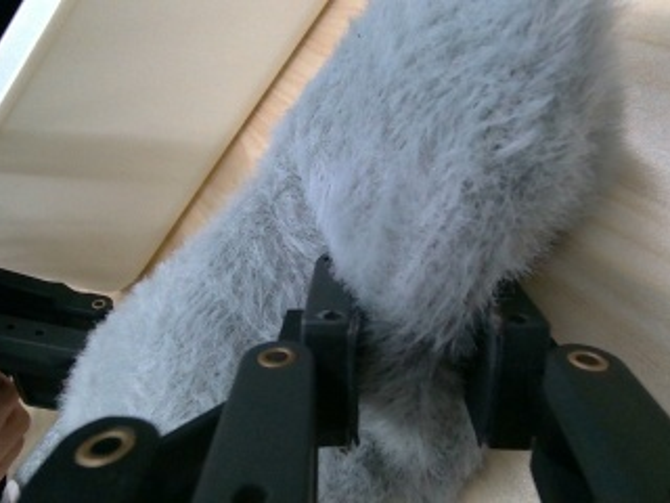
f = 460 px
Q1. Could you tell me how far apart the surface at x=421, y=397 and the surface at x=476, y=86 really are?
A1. about 2.1 inches

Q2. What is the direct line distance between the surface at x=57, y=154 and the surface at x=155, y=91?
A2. about 2.0 inches

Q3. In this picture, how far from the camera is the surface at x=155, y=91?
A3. about 8.2 inches

